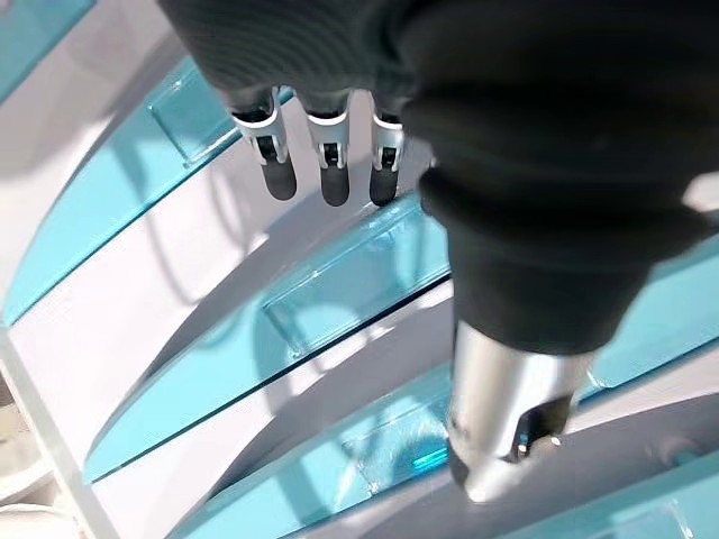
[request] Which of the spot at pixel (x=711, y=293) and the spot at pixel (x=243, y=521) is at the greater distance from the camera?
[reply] The spot at pixel (x=243, y=521).
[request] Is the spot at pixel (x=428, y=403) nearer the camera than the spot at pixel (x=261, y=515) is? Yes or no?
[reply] Yes.
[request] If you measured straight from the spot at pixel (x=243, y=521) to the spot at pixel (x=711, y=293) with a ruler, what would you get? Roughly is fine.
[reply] 21 centimeters.
